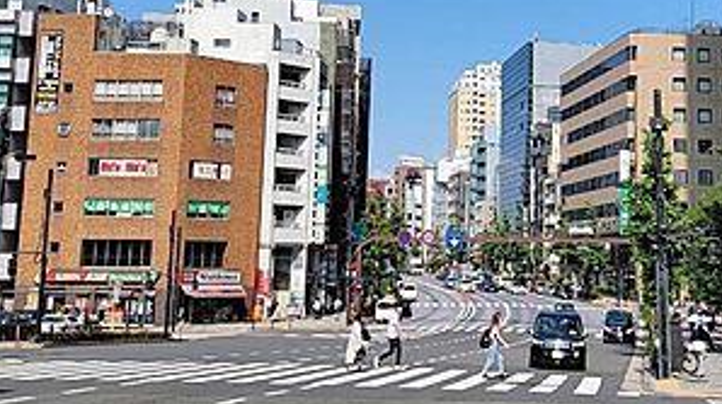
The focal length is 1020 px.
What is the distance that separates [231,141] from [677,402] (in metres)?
51.4

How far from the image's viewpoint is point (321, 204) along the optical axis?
2801 inches

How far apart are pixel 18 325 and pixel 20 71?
28.1 meters

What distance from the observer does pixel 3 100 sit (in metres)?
68.4

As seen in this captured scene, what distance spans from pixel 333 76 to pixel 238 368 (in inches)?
2103

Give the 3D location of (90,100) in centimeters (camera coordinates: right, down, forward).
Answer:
(-1747, -671, 6767)

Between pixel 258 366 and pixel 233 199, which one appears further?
pixel 233 199

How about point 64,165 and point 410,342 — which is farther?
point 64,165

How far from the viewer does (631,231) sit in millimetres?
51033

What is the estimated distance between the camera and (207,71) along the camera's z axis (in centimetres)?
6734

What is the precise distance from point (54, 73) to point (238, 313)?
19.7 meters

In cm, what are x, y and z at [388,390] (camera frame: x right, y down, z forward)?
(60, 382, 2112)

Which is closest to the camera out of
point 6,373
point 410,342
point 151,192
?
point 6,373

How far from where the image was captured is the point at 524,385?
74.7ft

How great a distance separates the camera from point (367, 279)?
3143 inches

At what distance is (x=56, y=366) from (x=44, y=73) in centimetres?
4234

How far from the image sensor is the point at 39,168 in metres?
67.9

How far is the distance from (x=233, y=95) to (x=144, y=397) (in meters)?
50.6

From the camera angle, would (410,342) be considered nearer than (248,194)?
Yes

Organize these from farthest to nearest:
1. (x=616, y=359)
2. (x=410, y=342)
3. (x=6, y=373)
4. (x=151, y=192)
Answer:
(x=151, y=192)
(x=410, y=342)
(x=616, y=359)
(x=6, y=373)

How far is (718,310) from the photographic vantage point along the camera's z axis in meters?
46.6

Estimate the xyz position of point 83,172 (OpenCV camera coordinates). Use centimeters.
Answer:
(-1760, -196, 6687)

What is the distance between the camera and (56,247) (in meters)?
67.0
